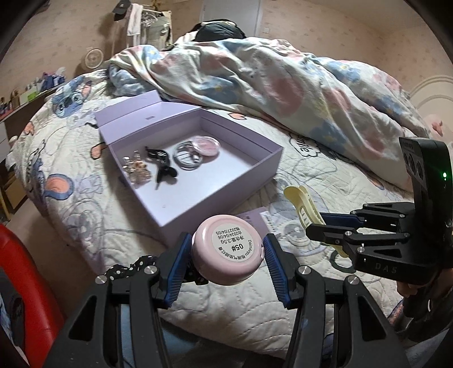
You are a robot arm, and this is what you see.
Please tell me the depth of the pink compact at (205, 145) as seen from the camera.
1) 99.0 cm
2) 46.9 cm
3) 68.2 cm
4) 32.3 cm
4
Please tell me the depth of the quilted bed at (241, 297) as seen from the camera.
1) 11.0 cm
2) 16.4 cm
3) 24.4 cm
2
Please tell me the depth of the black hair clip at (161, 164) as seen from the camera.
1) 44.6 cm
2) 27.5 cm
2
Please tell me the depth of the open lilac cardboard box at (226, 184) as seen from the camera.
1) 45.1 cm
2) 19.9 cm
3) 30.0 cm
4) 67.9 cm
2
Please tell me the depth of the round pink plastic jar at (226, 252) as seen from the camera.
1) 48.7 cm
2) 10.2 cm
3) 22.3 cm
2
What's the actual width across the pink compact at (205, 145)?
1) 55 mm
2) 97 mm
1
